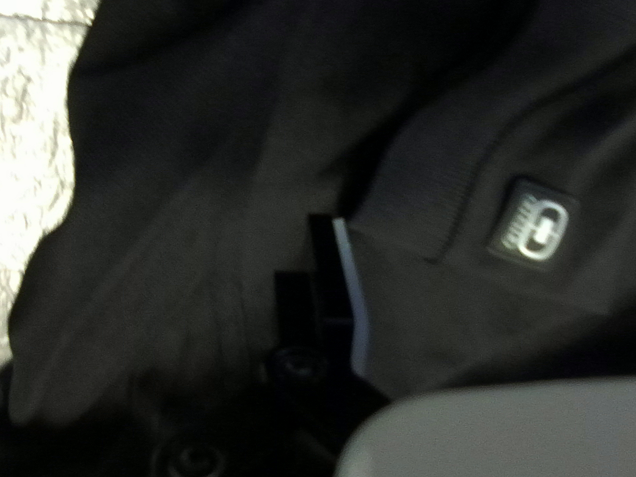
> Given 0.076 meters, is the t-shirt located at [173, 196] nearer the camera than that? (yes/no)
No
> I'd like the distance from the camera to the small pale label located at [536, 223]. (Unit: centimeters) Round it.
Its depth is about 19 centimeters.
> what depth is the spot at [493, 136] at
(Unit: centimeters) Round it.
The depth is 17 centimeters.
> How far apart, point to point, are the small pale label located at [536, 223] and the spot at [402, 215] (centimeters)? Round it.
Roughly 4 centimeters in a straight line.
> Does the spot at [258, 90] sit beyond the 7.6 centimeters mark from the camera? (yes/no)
Yes
